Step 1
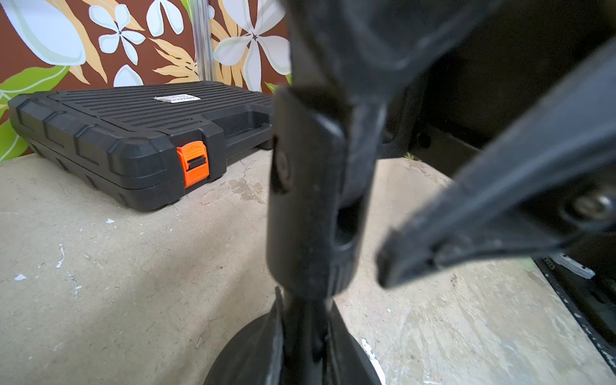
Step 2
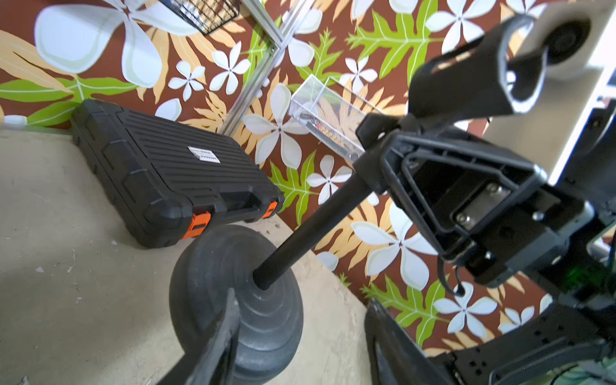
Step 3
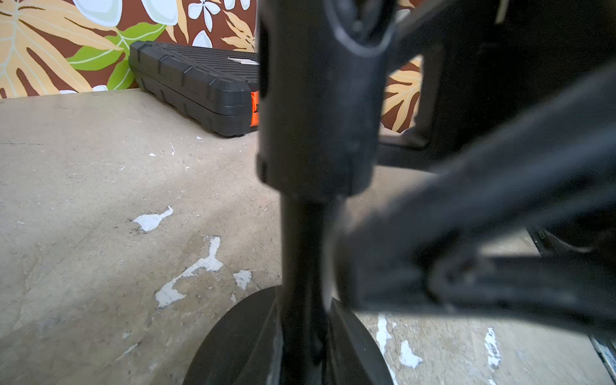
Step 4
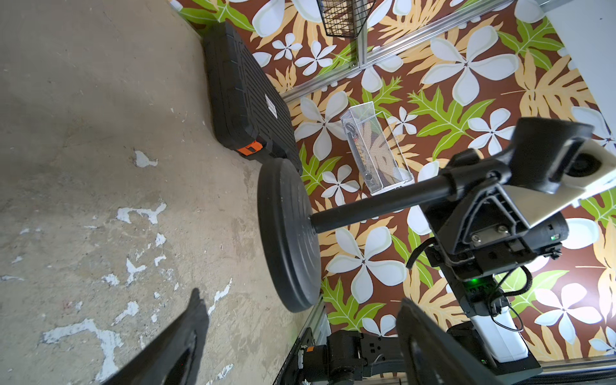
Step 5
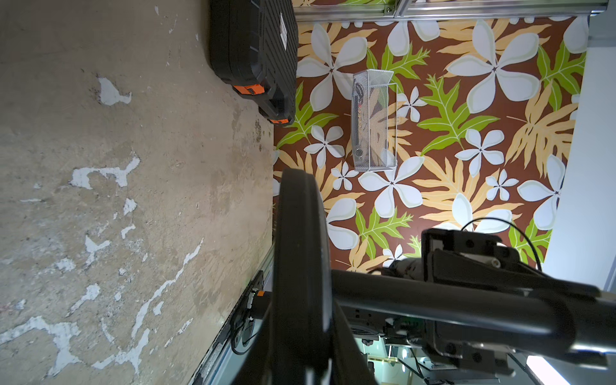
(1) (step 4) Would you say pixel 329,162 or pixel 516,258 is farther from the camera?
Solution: Probably pixel 329,162.
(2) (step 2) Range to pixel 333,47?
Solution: About 0.643 metres.
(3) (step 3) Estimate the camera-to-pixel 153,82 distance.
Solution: Maybe 0.374 metres.
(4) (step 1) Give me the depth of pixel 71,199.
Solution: Around 0.255 metres.
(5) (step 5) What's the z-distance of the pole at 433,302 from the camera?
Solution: 0.111 metres, roughly.
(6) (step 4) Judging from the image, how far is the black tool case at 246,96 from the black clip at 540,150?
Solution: About 0.445 metres.
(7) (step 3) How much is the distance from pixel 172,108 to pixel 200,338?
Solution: Estimated: 0.375 metres.
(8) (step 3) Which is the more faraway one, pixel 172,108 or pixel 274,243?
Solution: I'd go with pixel 172,108.
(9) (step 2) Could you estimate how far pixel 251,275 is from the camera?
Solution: 0.160 metres.
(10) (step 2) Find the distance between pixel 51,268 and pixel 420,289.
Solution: Estimated: 0.757 metres.
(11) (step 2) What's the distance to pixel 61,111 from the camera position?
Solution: Estimated at 0.385 metres.
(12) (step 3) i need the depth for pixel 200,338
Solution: Pixel 200,338 sits about 0.131 metres away.
